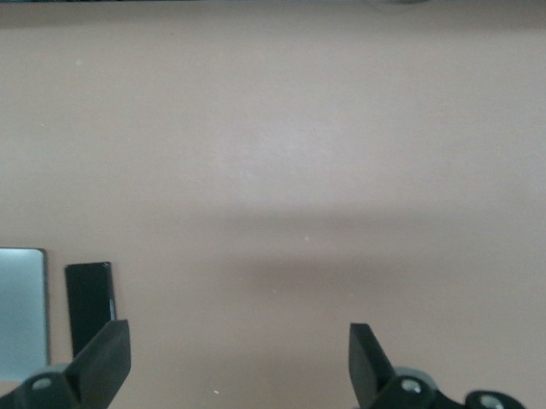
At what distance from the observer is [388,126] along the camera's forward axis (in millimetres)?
533

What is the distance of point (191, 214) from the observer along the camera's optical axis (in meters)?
0.559

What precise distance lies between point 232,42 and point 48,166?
0.340 m

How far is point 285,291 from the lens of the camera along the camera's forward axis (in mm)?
559

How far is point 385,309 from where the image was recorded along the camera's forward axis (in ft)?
1.812

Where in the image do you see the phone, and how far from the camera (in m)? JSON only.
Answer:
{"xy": [84, 298], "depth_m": 0.573}

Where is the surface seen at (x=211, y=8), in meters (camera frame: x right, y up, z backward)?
(-0.090, 0.287, -0.534)

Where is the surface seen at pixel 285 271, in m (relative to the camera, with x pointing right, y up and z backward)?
(0.018, -0.100, -0.557)

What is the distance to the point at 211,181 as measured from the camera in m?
0.554

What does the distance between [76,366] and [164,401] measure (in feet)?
1.784

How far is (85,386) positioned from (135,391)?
1.800 ft

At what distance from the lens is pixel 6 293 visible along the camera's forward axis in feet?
1.892

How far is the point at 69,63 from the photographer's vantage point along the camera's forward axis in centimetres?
55.3

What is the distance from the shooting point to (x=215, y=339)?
1.872 ft

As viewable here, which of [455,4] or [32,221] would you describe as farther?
[32,221]

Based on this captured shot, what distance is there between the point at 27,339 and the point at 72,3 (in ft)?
1.718

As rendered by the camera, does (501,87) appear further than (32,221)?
No
